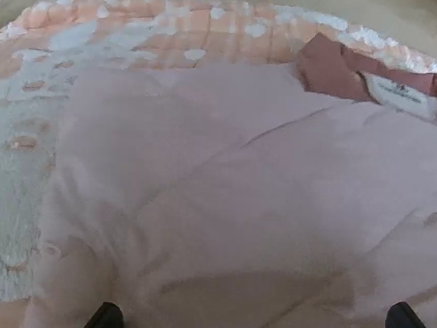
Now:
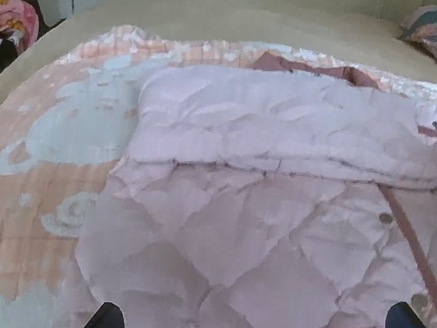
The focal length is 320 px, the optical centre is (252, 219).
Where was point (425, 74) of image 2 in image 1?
out of view
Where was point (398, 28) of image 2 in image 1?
out of view
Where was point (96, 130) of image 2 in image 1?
out of view
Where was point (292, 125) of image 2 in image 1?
out of view
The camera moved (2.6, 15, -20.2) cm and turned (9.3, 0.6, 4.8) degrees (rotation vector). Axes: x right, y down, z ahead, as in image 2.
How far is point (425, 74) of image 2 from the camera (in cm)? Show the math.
Match in image 1: out of view, so can't triangulate
Estimated depth ≈ 78.1 cm
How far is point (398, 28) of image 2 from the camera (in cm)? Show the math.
Match in image 1: out of view, so can't triangulate
Estimated depth ≈ 131.4 cm
